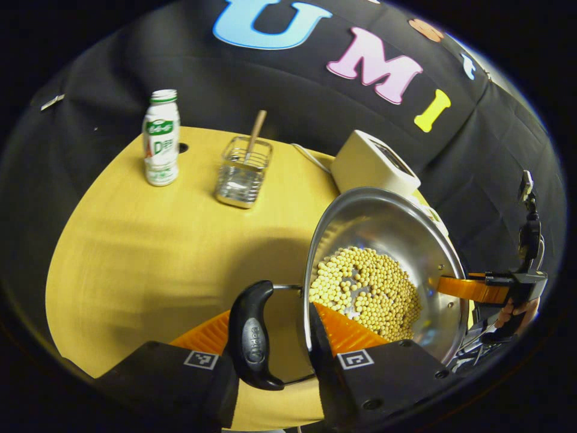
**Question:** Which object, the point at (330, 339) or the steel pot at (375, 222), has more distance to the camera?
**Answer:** steel pot at (375, 222)

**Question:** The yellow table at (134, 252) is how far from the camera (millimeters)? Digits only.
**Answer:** 203

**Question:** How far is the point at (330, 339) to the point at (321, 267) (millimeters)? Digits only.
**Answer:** 117

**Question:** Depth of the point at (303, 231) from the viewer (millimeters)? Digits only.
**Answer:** 358

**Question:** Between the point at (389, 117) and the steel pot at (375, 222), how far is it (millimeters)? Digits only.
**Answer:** 697

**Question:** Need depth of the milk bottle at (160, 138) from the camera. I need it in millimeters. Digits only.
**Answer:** 229

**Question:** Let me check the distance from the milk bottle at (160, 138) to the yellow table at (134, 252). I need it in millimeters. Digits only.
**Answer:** 200

